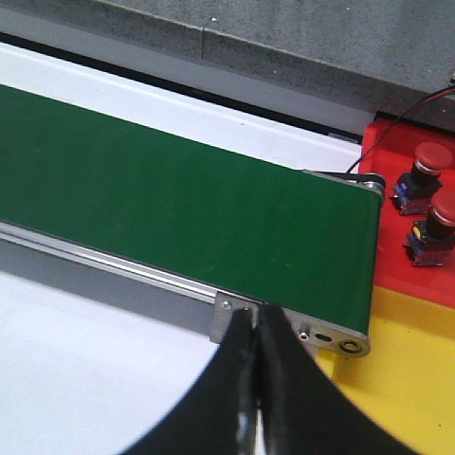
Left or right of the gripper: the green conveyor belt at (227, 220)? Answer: left
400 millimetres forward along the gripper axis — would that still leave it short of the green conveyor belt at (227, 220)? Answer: no
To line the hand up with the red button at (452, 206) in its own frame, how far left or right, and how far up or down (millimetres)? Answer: 171 millimetres right, 66 millimetres down
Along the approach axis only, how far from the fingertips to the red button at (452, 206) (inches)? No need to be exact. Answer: 12 inches
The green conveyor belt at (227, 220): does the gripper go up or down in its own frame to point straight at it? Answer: down
